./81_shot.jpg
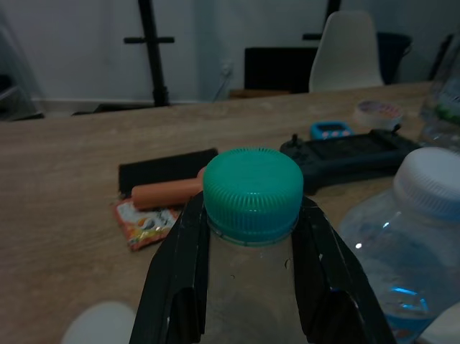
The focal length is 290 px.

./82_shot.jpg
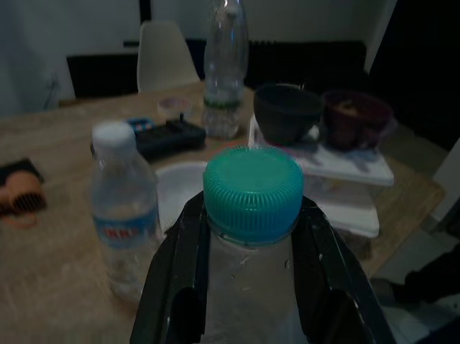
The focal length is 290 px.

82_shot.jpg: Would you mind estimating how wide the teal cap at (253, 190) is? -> 2.6 cm.
